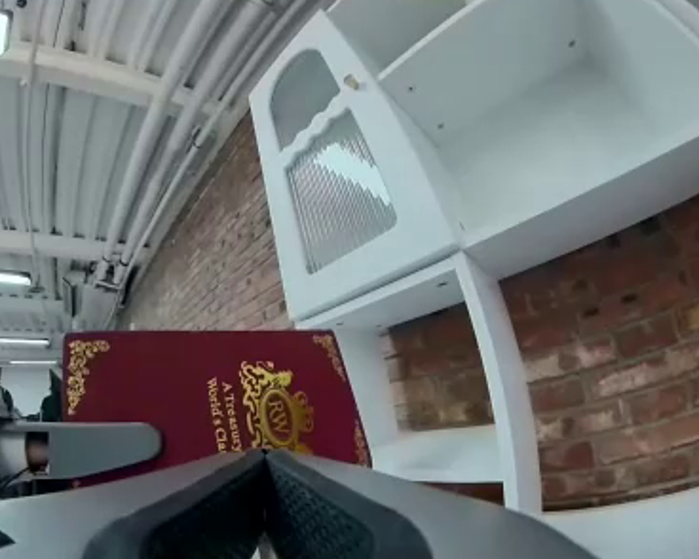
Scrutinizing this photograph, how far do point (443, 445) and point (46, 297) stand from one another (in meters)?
4.47

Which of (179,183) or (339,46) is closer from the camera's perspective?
(339,46)

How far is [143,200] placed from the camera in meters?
1.58

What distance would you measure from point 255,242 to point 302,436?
103.6 centimetres

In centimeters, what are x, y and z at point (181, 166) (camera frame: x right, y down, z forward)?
(-96.6, -71.4, 147.3)

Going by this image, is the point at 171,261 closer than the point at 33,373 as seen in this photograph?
Yes

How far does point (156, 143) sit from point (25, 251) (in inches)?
72.97

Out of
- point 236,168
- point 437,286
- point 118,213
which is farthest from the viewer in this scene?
point 118,213

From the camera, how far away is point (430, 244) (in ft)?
1.16

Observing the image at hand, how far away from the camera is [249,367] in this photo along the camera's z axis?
8.89 inches

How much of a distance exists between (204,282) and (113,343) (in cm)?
142.2

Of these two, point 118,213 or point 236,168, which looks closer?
point 236,168

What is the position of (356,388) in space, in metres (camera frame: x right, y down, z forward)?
(0.019, 0.204, 0.527)

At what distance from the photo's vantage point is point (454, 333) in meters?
0.63

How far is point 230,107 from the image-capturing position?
1.32m

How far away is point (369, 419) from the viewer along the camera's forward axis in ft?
1.73

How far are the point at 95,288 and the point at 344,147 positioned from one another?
321.5 centimetres

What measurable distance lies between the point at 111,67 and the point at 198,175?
2.775 ft

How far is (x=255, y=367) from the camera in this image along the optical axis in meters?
0.23

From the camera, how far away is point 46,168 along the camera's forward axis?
1.30 meters

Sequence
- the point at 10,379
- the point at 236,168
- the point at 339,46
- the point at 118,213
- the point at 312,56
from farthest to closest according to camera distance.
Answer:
the point at 10,379 → the point at 118,213 → the point at 236,168 → the point at 312,56 → the point at 339,46

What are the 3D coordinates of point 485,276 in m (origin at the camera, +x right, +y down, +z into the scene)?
(0.200, -0.006, 0.427)

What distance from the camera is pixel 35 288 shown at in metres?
1.86
